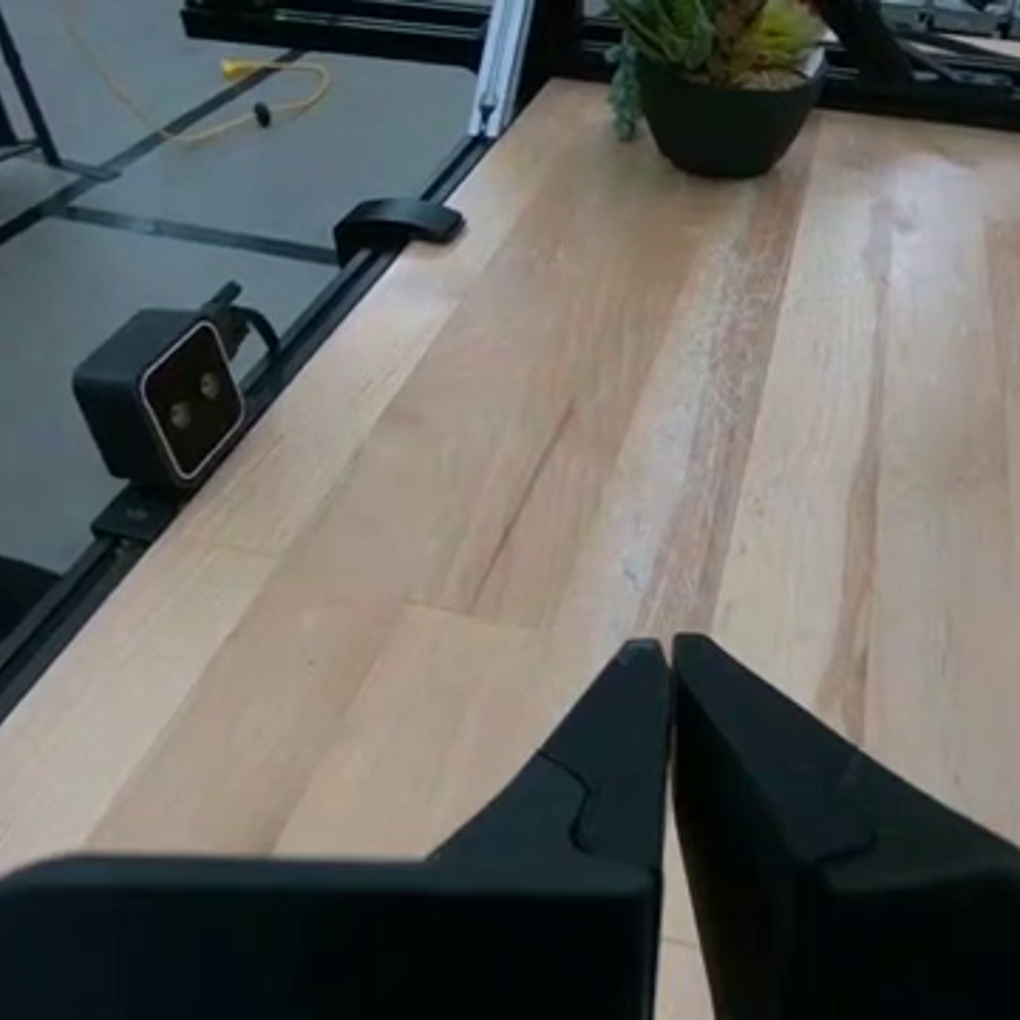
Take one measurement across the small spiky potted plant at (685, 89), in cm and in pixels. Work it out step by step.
Physical size: about 10.8 cm
Edges: (613, 89), (817, 89)
Size in pixels = 817 - 613 = 204 px
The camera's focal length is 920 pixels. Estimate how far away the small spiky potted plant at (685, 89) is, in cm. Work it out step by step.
Distance from the camera = focal length * physical size / size in pixels = 920 * 10.8 / 204 = 48.7 cm
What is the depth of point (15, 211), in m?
2.02
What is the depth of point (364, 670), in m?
0.27
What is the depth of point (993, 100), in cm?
53.6
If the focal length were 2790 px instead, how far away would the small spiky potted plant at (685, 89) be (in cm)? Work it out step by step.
Distance from the camera = focal length * physical size / size in pixels = 2790 * 10.8 / 204 = 147.7 cm
